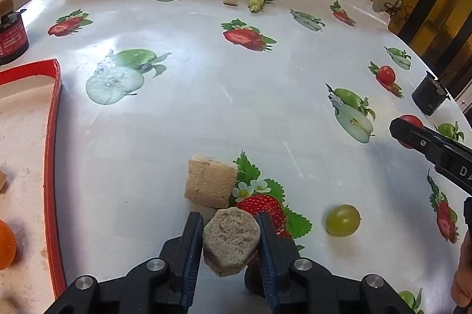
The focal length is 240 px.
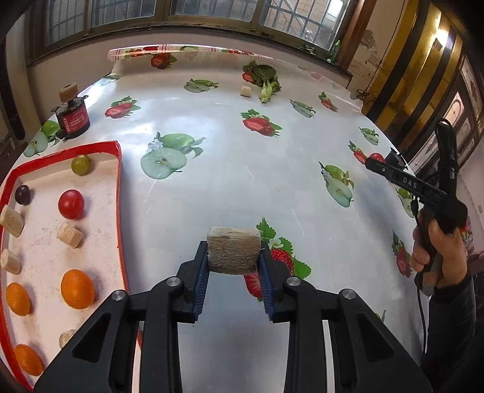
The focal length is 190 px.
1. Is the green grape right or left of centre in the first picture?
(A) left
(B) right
(B)
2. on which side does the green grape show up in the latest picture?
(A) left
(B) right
(A)
